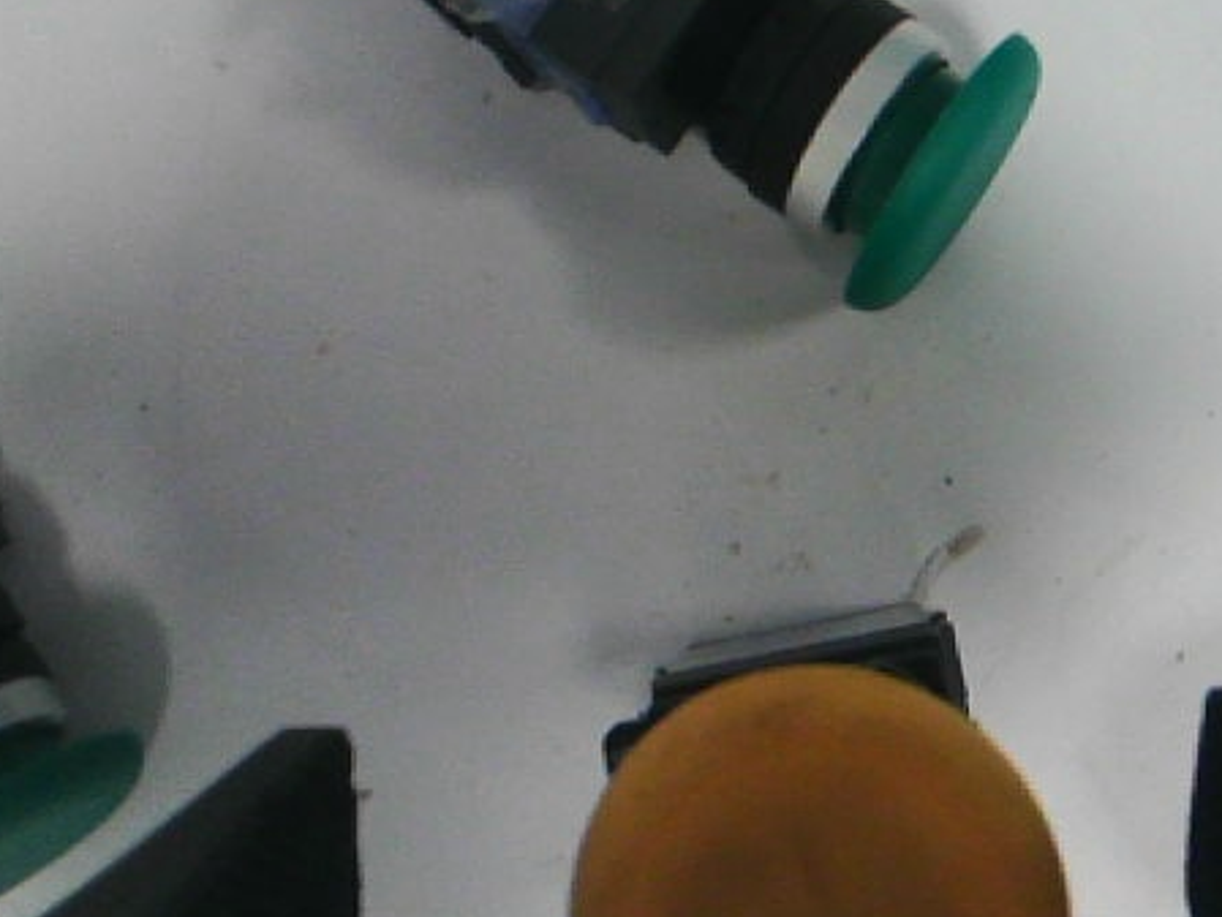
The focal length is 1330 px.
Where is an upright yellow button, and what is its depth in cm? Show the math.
Position in the image: (815, 872)
Opposite edges: (578, 861), (1062, 861)
Apparent size = 1062 − 578 = 484 px
Physical size ≈ 3.9 cm
Distance from the camera = focal length × physical size / apparent size = 1330 × 3.9 / 484 = 10.7 cm
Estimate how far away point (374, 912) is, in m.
0.184
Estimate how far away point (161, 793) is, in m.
0.186
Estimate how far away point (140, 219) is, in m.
0.191
